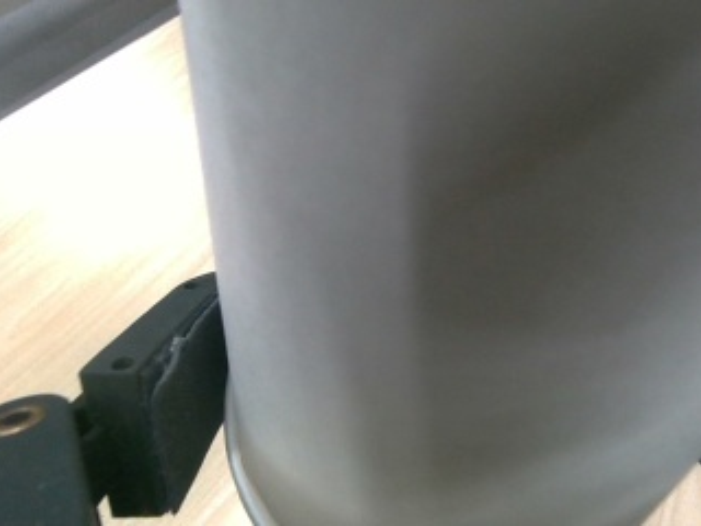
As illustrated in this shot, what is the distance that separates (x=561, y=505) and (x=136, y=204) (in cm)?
33.9

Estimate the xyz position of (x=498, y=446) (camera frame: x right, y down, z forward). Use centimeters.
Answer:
(1.8, 2.2, 5.6)

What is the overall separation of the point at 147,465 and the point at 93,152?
1.189 feet

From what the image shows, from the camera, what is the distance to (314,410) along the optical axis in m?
0.061

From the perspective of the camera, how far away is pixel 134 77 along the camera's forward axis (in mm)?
423

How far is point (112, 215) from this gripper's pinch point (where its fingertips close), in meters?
0.292

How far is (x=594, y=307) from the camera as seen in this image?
0.045 metres

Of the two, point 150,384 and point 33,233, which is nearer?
point 150,384

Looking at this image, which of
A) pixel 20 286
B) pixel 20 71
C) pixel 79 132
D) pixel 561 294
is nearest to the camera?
pixel 561 294

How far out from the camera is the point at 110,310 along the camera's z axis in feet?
0.977

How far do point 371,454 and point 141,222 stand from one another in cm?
31.3

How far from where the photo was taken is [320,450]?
0.209 ft

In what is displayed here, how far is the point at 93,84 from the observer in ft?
1.372

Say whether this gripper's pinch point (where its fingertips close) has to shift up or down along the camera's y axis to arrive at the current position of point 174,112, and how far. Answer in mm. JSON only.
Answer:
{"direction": "up", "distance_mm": 128}

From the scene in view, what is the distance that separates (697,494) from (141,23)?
190.0cm

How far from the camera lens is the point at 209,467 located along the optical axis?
245mm

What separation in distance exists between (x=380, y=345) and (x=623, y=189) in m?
0.028

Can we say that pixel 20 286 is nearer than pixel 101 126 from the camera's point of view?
Yes

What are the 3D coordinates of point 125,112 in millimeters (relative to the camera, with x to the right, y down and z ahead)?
(-179, -120, 396)

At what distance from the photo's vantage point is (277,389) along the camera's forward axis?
0.064 m

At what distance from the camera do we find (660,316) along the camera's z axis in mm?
46

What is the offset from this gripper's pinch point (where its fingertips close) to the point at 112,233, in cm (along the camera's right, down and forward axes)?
(-17.7, -2.7, 21.8)

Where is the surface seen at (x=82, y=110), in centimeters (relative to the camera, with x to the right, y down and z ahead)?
(-21.4, -12.2, 39.9)

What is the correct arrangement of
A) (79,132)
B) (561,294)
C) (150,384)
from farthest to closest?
(79,132) > (150,384) > (561,294)

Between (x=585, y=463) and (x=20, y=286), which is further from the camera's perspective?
(x=20, y=286)

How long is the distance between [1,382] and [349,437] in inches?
11.48

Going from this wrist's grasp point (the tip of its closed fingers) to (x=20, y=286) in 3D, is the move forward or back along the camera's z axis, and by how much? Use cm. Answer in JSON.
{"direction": "forward", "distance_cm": 19.8}
